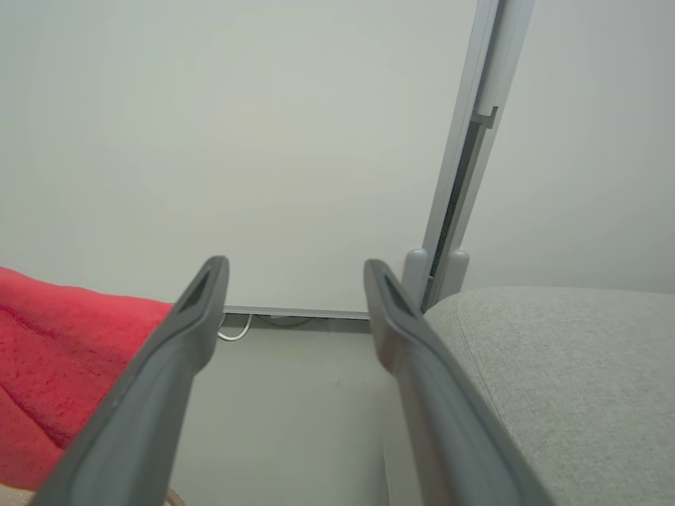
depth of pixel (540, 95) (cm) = 55
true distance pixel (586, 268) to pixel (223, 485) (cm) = 77
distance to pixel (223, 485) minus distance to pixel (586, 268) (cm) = -23
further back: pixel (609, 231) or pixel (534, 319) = pixel (609, 231)
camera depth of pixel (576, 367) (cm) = 29
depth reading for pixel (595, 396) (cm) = 26
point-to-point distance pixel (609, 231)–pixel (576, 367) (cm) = 53
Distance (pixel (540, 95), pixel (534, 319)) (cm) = 39
